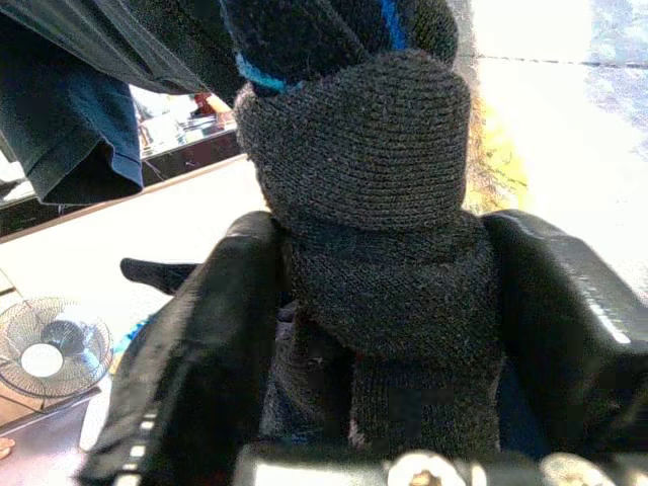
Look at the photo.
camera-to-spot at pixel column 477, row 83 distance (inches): 6.9
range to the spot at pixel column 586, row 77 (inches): 4.8
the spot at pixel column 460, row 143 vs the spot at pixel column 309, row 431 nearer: spot at pixel column 460, row 143
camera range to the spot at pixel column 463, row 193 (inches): 3.2
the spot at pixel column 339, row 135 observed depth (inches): 2.7
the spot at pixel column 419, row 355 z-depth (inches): 3.2
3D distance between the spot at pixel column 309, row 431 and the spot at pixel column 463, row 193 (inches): 2.8
